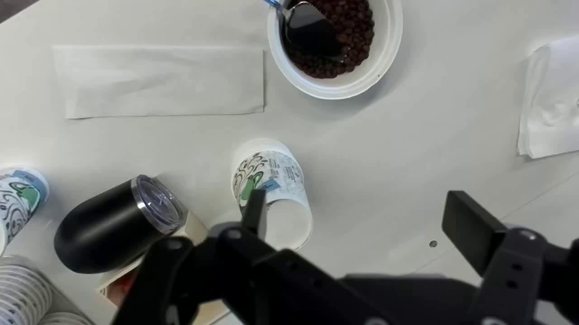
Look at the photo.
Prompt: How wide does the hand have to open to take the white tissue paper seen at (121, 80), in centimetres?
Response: approx. 8.1 centimetres

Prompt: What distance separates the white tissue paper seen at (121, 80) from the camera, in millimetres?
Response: approx. 394 millimetres

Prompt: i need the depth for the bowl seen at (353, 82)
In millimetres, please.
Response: approx. 403 millimetres

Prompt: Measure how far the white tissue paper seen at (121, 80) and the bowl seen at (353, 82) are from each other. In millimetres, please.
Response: approx. 276 millimetres

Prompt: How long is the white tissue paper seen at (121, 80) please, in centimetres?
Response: approx. 23.6 centimetres

